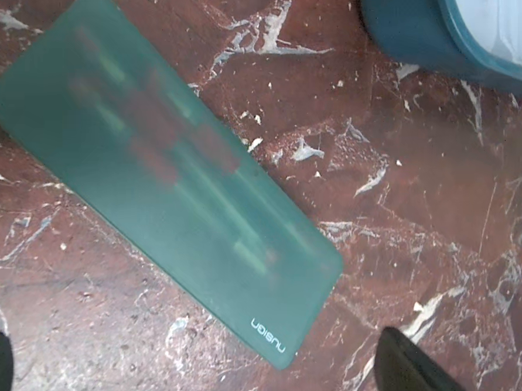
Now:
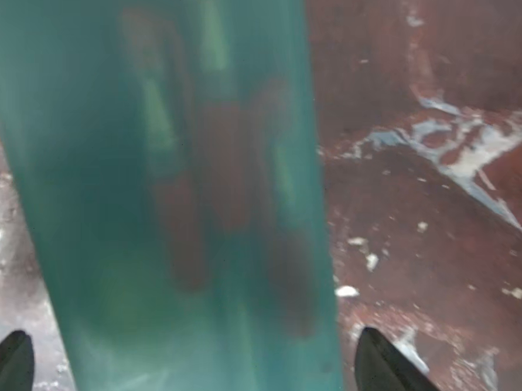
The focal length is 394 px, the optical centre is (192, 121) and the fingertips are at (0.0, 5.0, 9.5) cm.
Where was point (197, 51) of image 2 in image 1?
[109, 79]
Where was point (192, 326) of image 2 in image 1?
[184, 197]
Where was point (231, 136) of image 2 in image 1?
[146, 104]
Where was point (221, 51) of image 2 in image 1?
[118, 72]
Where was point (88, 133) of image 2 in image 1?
[86, 145]
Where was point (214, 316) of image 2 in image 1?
[192, 187]
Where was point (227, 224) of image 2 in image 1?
[169, 142]
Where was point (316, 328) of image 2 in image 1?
[240, 159]
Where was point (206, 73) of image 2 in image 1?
[119, 85]
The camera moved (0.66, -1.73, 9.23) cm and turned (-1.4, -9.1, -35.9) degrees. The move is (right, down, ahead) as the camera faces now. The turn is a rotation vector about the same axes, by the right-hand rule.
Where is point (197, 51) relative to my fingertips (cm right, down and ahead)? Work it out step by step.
Match in image 1: (109, 79)
Lens distortion: small, but non-square pixels can throw off triangulation
Depth ≈ 8.8 cm
Right of the camera = (x − centre x) × depth ÷ focal length = (197 − 192) × 8.8 ÷ 394 = 0.1 cm
Down from the camera = (y − centre y) × depth ÷ focal length = (51 − 121) × 8.8 ÷ 394 = -1.6 cm
Offset = (right, down, depth) − fingertips = (0.1, -1.6, 8.8) − (0.0, 5.0, 9.5) = (0.1, -6.6, -0.7) cm
Between the fingers? no
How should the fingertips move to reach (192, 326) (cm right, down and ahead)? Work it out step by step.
Match in image 1: (184, 197)
Lens distortion: small
With the camera's turn undone = (184, 197) rotated by (1.4, 9.1, 35.9) degrees = (203, 188)
Parallax in y = 188 − 326 = -138 px
Pixels from centre = 188 − 121 = 67 px
Depth = (focal length × move down − pixels from centre × move ahead) ÷ parallax = (394 × (-1.73) − 67 × 9.23) ÷ (-138) = (-681.62 − 618.41) ÷ (-138) = -1300.03 ÷ (-138) = 9.4 cm
Right of the camera ≈ 0.0 cm
Down from the camera ≈ 4.6 cm
Offset = (right, down, depth) − fingertips = (0.0, 4.6, 9.4) − (0.0, 5.0, 9.5) = (0.0, -0.4, -0.1) cm
Between the fingers? yes
